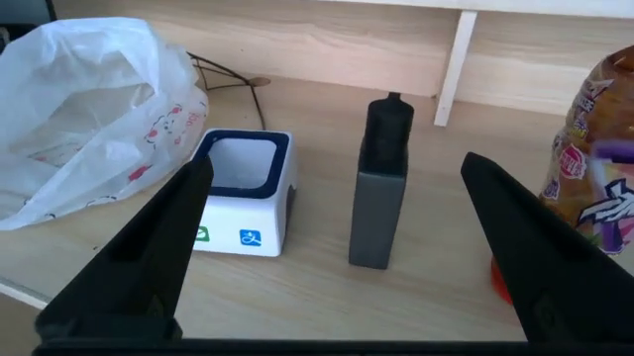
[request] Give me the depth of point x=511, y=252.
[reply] 0.092 meters
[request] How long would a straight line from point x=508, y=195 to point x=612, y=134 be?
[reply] 0.111 meters
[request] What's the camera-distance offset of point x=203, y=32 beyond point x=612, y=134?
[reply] 0.499 meters
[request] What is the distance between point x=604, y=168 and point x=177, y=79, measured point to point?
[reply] 0.435 meters
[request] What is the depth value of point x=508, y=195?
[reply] 0.096 meters
